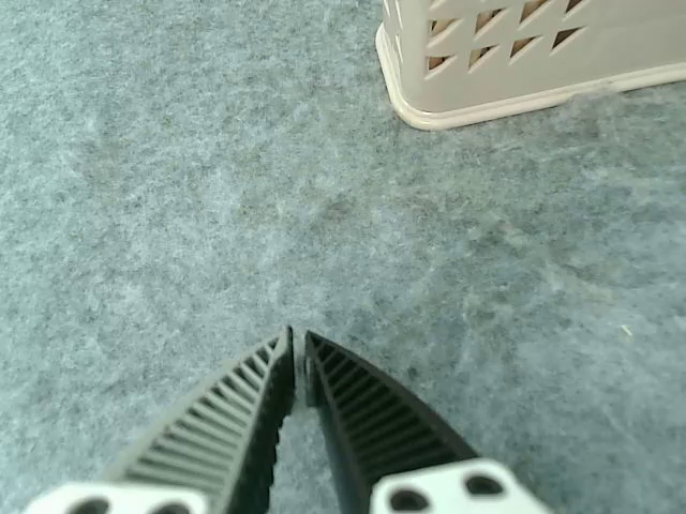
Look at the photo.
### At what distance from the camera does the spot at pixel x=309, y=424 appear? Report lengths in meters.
0.146

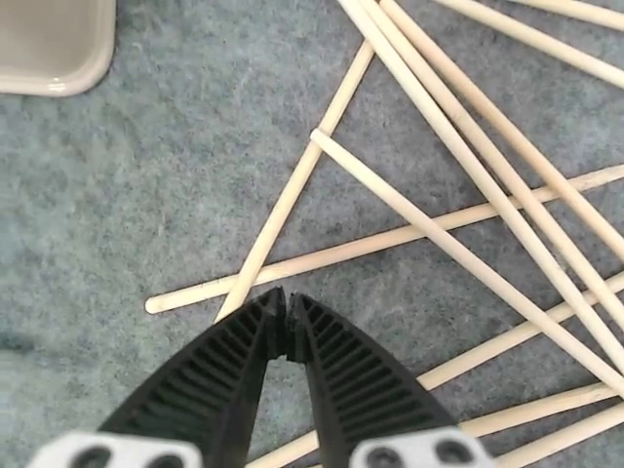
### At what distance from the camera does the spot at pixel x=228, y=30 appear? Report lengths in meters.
0.170

